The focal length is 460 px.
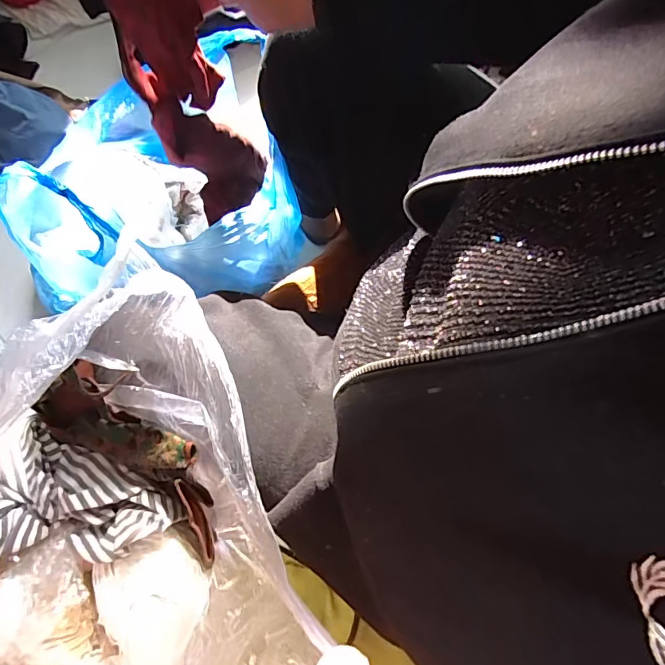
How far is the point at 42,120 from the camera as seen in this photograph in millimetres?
843

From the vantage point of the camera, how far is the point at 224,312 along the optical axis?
1.346 ft

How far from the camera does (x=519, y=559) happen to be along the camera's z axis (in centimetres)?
18.0

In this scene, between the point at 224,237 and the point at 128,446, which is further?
the point at 224,237

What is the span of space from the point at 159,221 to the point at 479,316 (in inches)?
26.52

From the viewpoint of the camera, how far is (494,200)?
0.808ft

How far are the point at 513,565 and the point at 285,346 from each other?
239 mm

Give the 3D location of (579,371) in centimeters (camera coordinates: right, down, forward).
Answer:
(8.2, 1.3, 17.8)

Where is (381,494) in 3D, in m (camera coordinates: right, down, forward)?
(0.019, 0.073, 0.220)

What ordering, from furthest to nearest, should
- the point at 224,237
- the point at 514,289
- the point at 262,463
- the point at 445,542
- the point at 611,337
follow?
the point at 224,237 → the point at 262,463 → the point at 514,289 → the point at 445,542 → the point at 611,337

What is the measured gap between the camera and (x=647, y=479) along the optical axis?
6.37 inches

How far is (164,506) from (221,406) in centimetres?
13.4

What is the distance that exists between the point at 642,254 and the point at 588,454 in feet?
0.246

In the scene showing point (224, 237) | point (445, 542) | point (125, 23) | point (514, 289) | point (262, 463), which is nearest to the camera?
point (445, 542)

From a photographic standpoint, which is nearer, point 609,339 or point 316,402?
point 609,339

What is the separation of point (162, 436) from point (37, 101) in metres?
0.904

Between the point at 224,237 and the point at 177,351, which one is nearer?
the point at 177,351

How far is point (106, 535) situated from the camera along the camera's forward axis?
0.341m

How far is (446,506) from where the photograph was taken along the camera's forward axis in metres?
0.201

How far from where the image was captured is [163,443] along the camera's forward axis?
0.330 m

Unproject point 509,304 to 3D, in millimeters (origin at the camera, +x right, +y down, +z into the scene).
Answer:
(74, -13, 220)

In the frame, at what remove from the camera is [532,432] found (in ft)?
0.609

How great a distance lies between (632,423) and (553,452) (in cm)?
2.6
